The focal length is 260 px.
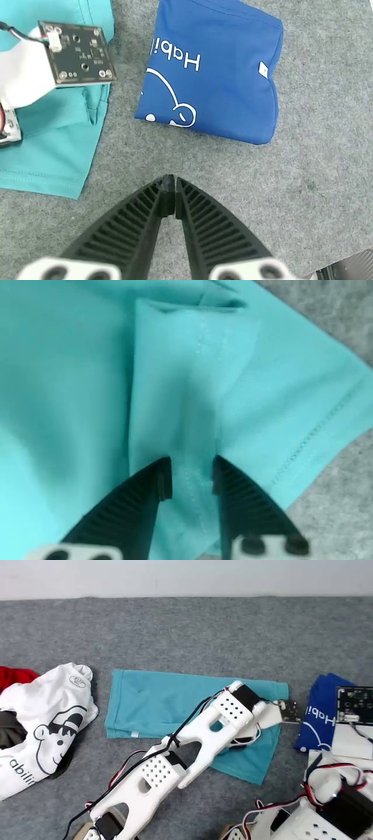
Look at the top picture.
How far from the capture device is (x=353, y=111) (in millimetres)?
377

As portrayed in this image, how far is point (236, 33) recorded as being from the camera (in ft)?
1.008

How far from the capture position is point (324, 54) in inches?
14.67

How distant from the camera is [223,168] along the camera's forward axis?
1.009 ft

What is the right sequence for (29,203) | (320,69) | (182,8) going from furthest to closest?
(320,69), (182,8), (29,203)

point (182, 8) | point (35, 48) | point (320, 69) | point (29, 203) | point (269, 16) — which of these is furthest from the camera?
point (320, 69)

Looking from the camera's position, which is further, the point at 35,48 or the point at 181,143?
the point at 181,143

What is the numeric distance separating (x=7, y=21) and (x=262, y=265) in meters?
0.310

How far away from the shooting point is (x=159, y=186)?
0.420 ft

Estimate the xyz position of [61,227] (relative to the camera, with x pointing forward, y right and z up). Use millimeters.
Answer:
(251, -124, -82)

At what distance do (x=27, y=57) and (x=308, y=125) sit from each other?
0.320m

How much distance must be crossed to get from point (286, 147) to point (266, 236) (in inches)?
4.44

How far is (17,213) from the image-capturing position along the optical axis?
9.52 inches

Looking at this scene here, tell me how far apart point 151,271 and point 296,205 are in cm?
19.0

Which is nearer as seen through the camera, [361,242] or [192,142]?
[192,142]

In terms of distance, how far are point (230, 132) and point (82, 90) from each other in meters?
0.160

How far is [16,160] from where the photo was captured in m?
0.246

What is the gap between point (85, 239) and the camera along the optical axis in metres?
0.086

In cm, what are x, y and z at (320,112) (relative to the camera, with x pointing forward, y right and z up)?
(35.9, 17.4, 3.7)

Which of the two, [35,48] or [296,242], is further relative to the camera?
[296,242]

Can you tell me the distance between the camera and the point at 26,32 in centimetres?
25.6

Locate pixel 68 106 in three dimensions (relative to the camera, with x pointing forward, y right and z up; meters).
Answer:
(0.265, -0.124, 0.034)

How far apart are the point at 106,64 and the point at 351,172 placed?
350 mm
